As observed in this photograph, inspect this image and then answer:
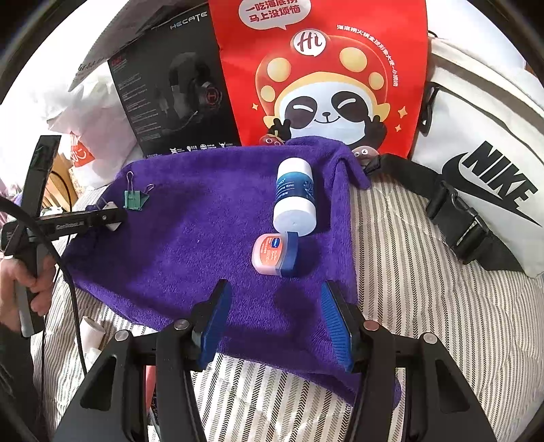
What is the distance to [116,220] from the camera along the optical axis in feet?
0.681

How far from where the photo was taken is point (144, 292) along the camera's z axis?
0.165 meters

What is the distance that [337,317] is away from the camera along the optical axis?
0.282ft

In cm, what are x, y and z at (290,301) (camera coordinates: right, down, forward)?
(1.0, 5.2, 14.8)

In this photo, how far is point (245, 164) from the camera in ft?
0.786

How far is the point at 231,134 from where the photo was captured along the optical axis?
0.891 ft

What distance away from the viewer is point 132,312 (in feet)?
0.388

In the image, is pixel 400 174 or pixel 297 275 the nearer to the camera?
pixel 297 275

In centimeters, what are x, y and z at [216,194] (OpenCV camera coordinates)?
(-7.0, -4.3, 23.5)

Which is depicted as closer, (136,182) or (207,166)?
(207,166)

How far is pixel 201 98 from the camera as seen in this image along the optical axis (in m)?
0.228

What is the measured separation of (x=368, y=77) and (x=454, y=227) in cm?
17.3

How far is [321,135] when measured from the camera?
0.729 ft

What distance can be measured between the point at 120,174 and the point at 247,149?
8.71 inches

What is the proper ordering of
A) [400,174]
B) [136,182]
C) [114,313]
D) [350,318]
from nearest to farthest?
1. [350,318]
2. [114,313]
3. [400,174]
4. [136,182]

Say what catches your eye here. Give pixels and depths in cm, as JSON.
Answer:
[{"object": "blue lid", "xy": [289, 255], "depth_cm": 15.1}, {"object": "red panda-print bag", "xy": [326, 74], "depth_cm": 16.7}, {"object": "clip", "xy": [133, 199], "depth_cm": 23.9}, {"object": "white-and-blue balm tube", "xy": [293, 197], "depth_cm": 16.5}, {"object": "black strap", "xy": [409, 174], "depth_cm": 20.2}]

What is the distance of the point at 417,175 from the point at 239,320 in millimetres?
238

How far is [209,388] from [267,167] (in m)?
0.226
